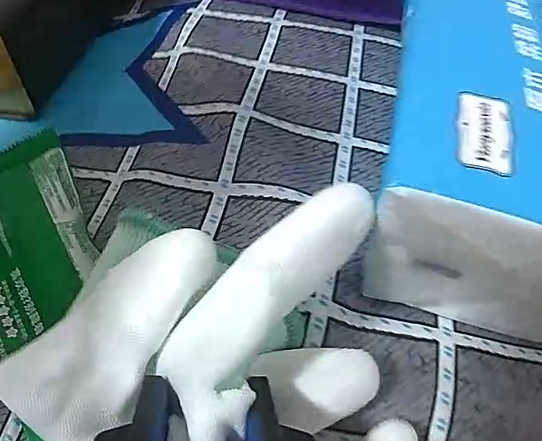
- Camera distance of the grey checked bedspread near (468, 440)?
- 12.3 cm.
- Find the real distance, not the image one, between the surface at (373, 361) and the grey checked bedspread near (468, 440).
- 4.0 cm.
- distance from the surface at (283, 233) to the surface at (39, 272)?
- 8.7 cm.
- I'm trying to figure out if the surface at (15, 91) or the surface at (471, 370) is closer to the camera. Which?
- The surface at (471, 370).
- The surface at (471, 370) and the surface at (94, 301): distance?
- 11.6 cm.
- Less than 6.2 cm from the camera: is that where the surface at (373, 361) is?
- No.
- The surface at (39, 272) and the surface at (94, 301): which one is nearer to the camera?
- The surface at (94, 301).
- If I'm looking through this camera, how far away is the surface at (305, 225)?
- 12.3 cm.
